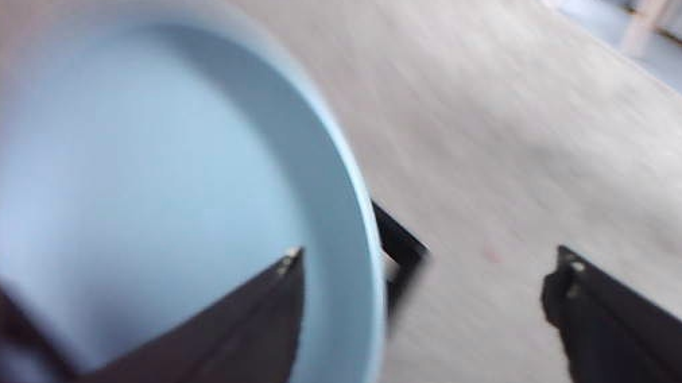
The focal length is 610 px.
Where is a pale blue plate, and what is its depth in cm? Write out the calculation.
Pixel: (169, 154)
Opposite edges: (13, 115), (384, 304)
Size in pixels = √((384 - 13)² + (304 - 115)²) = 416 px
True size ≈ 18.0 cm
Depth = focal length × true size / size in pixels = 610 × 18.0 / 416 = 26.4 cm
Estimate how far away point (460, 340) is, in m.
0.402
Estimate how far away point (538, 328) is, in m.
0.435
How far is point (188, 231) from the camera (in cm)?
27.9
